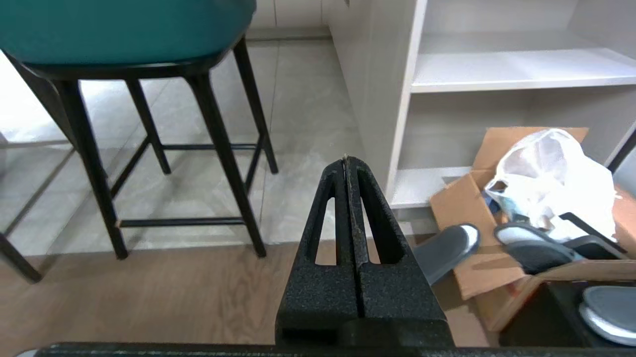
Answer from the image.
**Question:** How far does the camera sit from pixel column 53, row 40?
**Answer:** 0.495 m

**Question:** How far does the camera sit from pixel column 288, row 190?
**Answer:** 1.095 m

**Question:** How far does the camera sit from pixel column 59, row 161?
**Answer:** 1.234 m

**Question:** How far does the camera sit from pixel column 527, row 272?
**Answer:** 0.584 m

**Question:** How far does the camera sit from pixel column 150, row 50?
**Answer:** 0.514 m

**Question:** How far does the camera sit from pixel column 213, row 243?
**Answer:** 0.929 m

